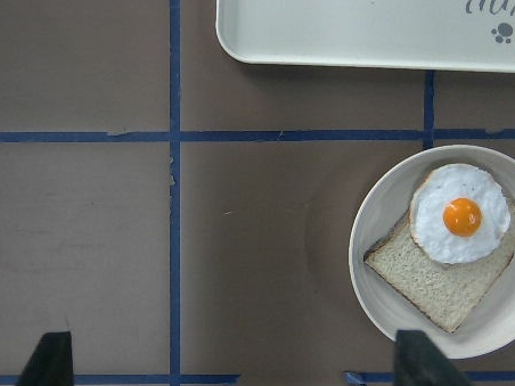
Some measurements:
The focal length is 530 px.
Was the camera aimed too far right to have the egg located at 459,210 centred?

no

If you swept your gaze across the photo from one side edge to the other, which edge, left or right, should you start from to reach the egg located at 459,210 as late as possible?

left

